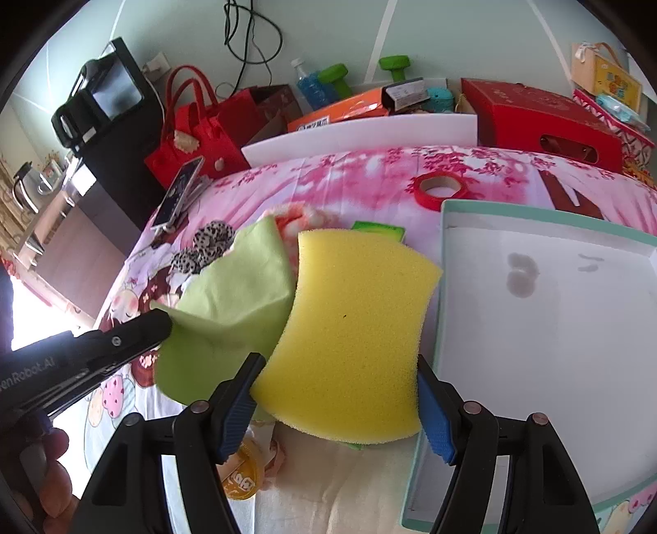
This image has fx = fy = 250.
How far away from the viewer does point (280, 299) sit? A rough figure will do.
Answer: 15 cm
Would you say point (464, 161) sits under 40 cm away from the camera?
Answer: yep
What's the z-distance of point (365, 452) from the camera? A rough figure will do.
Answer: 13 cm
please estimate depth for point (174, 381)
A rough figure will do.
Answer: 12 cm
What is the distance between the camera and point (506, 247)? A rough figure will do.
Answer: 18 cm
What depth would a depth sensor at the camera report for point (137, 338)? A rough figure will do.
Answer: 10 cm
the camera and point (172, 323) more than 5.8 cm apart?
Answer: yep
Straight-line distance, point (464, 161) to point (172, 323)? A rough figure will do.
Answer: 34 cm
